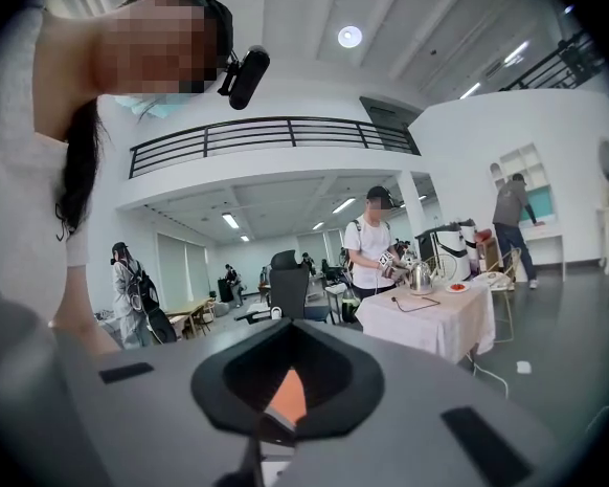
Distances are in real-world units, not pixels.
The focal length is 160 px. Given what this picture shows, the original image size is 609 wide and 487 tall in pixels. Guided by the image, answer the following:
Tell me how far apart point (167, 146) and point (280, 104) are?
7.499 ft

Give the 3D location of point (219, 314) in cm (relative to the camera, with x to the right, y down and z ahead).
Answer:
(-239.3, 202.1, 389.5)

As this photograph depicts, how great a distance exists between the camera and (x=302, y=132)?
98.51 inches

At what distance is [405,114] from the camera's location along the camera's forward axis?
385.4 centimetres

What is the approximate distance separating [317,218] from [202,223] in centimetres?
345.5

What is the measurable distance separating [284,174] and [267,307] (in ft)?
6.383

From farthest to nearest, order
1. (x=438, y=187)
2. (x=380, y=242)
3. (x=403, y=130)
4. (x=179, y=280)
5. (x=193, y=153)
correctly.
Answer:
1. (x=179, y=280)
2. (x=403, y=130)
3. (x=438, y=187)
4. (x=193, y=153)
5. (x=380, y=242)

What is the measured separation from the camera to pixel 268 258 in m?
5.066

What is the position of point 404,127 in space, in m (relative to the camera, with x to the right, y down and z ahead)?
(2.454, -2.810, 2.985)

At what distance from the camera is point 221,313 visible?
3934 mm

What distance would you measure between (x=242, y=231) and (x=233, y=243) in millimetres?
590

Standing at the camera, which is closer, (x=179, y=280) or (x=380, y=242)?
(x=380, y=242)

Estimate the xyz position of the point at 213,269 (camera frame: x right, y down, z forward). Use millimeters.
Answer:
(-2951, 860, 4681)

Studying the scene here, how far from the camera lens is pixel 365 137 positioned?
109.34 inches

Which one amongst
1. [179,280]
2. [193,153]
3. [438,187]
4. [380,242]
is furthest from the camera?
[179,280]

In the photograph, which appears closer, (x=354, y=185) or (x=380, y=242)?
(x=380, y=242)

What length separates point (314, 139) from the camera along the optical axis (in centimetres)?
254.9

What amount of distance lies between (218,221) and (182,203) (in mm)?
1297

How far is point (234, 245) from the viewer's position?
488.1 cm

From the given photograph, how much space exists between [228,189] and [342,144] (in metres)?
2.244

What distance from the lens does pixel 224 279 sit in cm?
472.2

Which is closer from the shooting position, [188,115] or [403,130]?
[188,115]

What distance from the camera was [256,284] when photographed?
492.2 centimetres
